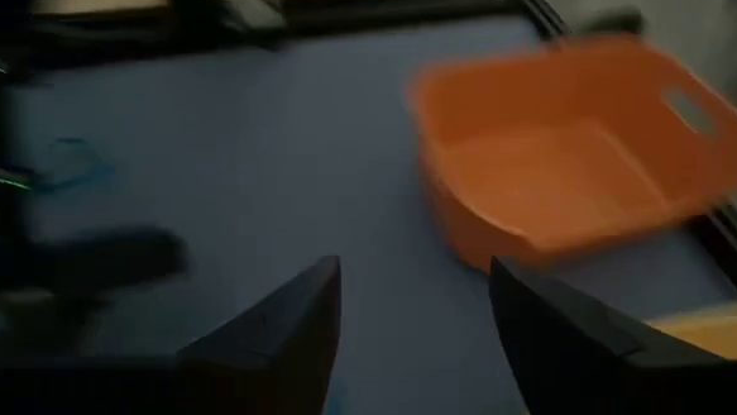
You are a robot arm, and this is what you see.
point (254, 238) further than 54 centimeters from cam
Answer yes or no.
no
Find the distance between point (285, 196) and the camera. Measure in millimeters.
318 millimeters
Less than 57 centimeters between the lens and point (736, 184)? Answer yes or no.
yes
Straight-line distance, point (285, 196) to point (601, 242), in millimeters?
226 millimeters
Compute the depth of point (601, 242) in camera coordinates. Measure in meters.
0.264 meters
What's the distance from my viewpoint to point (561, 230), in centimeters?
29.1 centimeters
